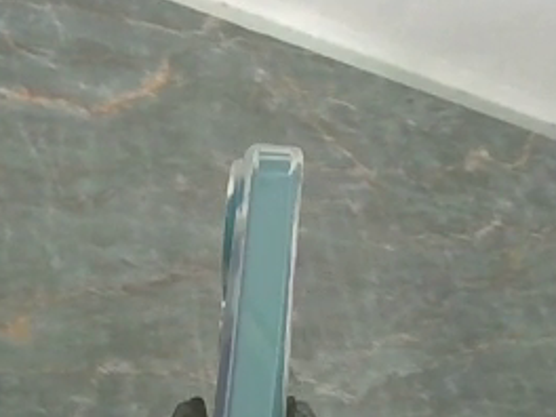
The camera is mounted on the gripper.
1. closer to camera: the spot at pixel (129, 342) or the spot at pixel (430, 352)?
The spot at pixel (129, 342).
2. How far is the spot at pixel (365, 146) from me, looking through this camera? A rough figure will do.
~62 cm.
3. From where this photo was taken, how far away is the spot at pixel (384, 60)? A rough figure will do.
~68 cm.
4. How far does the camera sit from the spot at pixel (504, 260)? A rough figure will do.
~63 cm.
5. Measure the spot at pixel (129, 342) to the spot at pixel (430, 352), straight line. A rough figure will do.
~21 cm.
